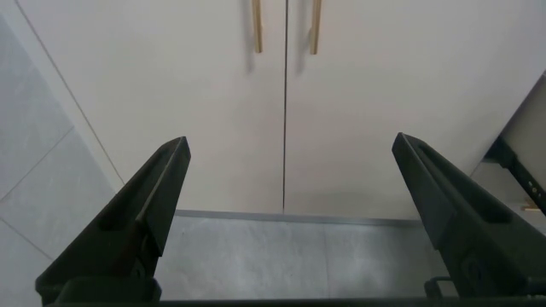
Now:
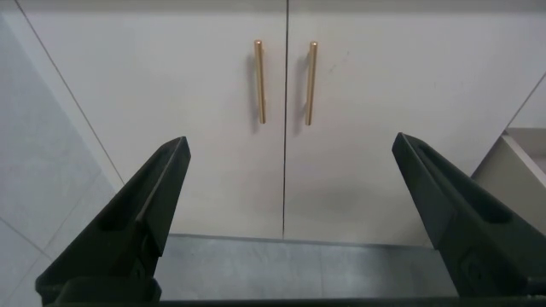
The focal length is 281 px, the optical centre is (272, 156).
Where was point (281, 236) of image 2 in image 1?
[281, 212]
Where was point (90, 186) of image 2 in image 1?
[59, 143]
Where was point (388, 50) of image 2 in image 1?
out of view
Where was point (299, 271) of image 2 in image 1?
[301, 252]
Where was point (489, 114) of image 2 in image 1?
[531, 44]
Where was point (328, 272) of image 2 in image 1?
[334, 253]
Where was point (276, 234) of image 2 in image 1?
[276, 211]
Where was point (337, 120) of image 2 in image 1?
[347, 54]
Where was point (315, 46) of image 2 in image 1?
out of view
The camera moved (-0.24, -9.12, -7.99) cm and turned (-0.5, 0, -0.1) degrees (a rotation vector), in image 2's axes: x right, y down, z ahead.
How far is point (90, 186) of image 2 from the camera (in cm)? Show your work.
In image 1: (59, 143)
Lens distortion: small
Corrected for the turn = (59, 143) rotated by (0.5, 0, 0.1) degrees = (59, 140)
Shift in y = 140 - 186 = -46 px
Pixels from centre = 140 - 156 = -16 px
Depth = (focal length * move down - pixels from centre * move ahead) / shift = (281 * (-9.12) - (-16) * (-7.99)) / (-46) = (-2562.72 - 127.84) / (-46) = -2690.56 / (-46) = 58.5 cm
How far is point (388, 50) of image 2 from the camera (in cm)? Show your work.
In image 1: out of view, so can't triangulate
Depth: about 40.2 cm
